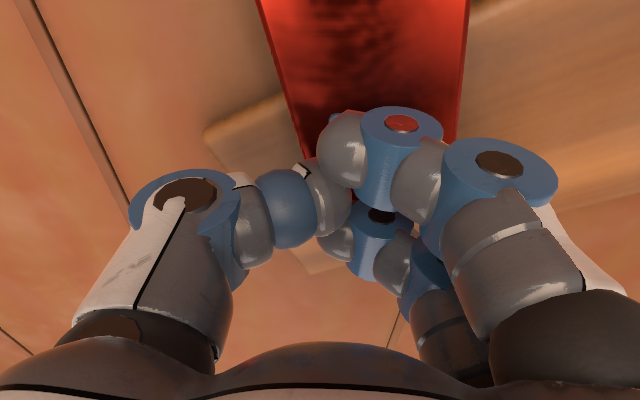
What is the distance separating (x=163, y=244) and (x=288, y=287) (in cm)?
14.8

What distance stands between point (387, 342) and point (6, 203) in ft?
0.832

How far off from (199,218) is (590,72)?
126 millimetres

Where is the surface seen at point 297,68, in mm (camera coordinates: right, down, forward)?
(-6, -35, 87)

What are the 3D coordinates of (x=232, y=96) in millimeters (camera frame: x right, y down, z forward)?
(-34, -40, 125)

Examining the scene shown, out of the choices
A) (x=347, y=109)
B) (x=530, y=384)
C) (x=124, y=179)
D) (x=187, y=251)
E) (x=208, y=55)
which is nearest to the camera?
(x=530, y=384)

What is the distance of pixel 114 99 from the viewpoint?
5.03 inches

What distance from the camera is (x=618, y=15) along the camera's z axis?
3.65 inches

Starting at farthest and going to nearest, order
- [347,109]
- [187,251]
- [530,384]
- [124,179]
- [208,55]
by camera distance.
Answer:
[124,179]
[208,55]
[347,109]
[187,251]
[530,384]

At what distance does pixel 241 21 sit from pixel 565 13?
9.8cm

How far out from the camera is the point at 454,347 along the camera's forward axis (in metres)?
0.073

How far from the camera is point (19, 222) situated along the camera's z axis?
0.178 metres

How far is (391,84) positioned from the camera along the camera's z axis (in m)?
0.089

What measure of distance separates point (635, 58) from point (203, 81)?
0.143 metres

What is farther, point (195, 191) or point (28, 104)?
point (28, 104)

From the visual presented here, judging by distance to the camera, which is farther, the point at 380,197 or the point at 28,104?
the point at 28,104

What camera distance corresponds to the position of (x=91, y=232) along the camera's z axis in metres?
0.181

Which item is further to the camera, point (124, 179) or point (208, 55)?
point (124, 179)

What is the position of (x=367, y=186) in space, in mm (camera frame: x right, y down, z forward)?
(13, -4, 87)

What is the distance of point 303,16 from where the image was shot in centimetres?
7.8

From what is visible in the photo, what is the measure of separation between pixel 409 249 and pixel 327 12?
2.60 inches

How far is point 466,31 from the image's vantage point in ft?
0.260

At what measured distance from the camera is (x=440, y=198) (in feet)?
0.237
